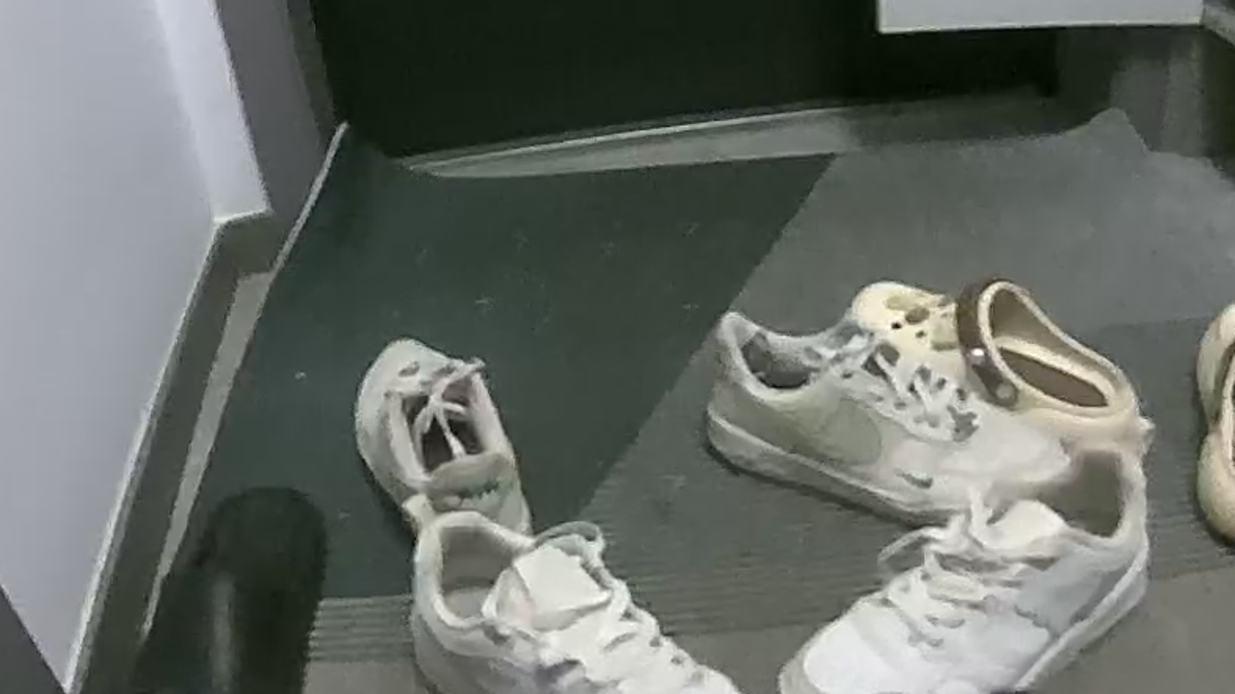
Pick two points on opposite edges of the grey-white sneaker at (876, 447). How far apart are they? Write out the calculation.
Physical size ≈ 11.3 cm
Endpoints: (859, 504), (907, 353)
Size in pixels = √((907 - 859)² + (504 - 353)²) = 158 px
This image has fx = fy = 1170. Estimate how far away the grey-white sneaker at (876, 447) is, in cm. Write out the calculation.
Depth = focal length × physical size / size in pixels = 1170 × 11.3 / 158 = 83.7 cm
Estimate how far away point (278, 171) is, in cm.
115.2
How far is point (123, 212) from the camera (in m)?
0.912
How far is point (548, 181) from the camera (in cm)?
127.4
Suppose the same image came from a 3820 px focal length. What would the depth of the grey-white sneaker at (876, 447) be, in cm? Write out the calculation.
Depth = focal length × physical size / size in pixels = 3820 × 11.3 / 158 = 273.2 cm
